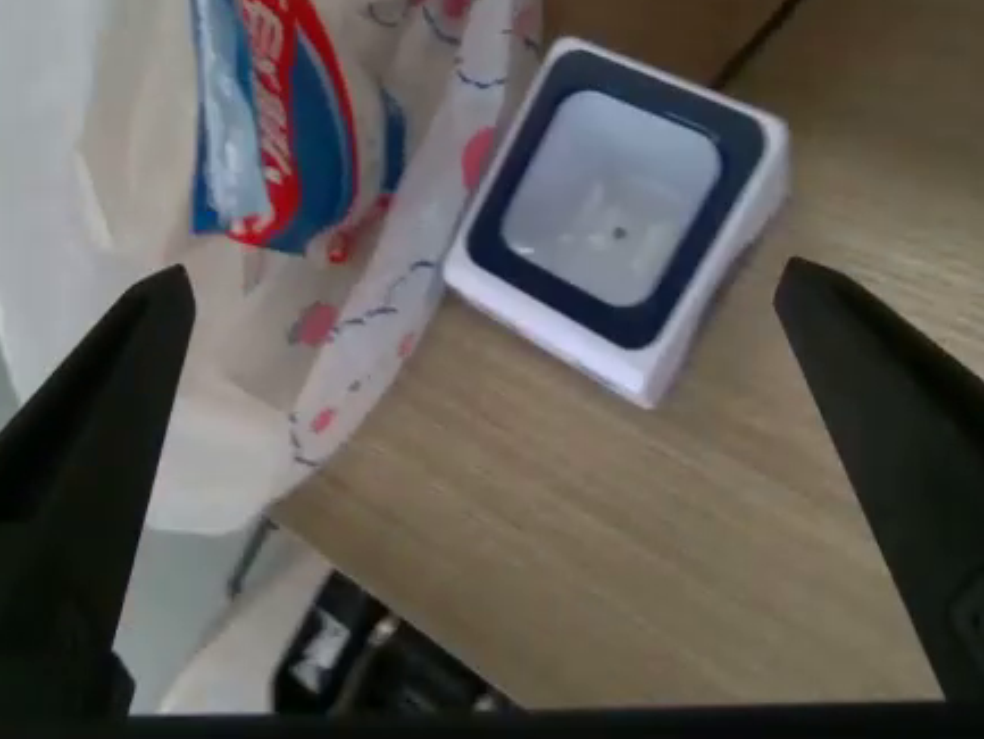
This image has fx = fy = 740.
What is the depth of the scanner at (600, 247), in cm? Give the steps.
Physical span ≈ 10.8 cm
Endpoints: (546, 351), (689, 82)
Span in pixels = √((689 − 546)² + (351 − 82)²) = 305 px
Depth = focal length × physical span / span in pixels = 740 × 10.8 / 305 = 26.2 cm
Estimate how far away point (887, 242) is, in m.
0.28
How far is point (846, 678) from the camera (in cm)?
26.0
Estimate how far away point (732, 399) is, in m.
0.29
